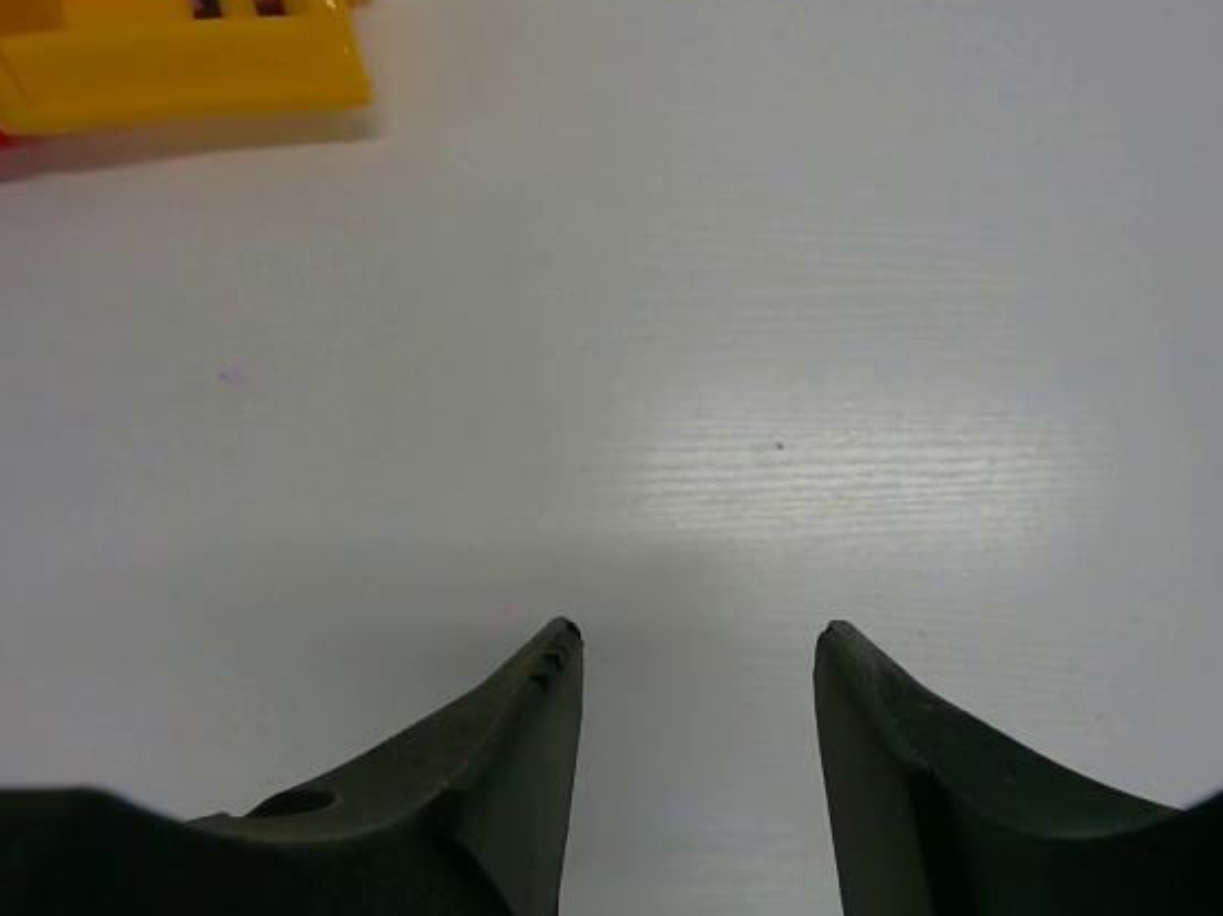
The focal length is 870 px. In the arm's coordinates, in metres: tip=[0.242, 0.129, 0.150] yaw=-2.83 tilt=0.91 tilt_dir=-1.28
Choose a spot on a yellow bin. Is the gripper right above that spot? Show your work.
Yellow bin: pixel (96, 47)
Spot straight below the gripper: (692, 600)
Error right in the image ≈ -0.182 m
Error up in the image ≈ 0.171 m
Image right, in the arm's axes = (cos(yaw), sin(yaw)) = (cos(-2.83), sin(-2.83)) = (-0.952, -0.307)
Image up, in the arm's axes = (-sin(yaw), cos(yaw)) = (0.307, -0.952)
Move = error right × image right + error up × image up = -0.182 × (-0.952, -0.307) + 0.171 × (0.307, -0.952) = (0.226, -0.107) m
Goal = tip + move = (0.242, 0.129) + (0.226, -0.107) = (0.468, 0.022) m
Length of the move = √(0.226² + (-0.107)²) = 0.250 m
Lined up (within 0.02 m)? 0.250 ≥ 0.02, so no
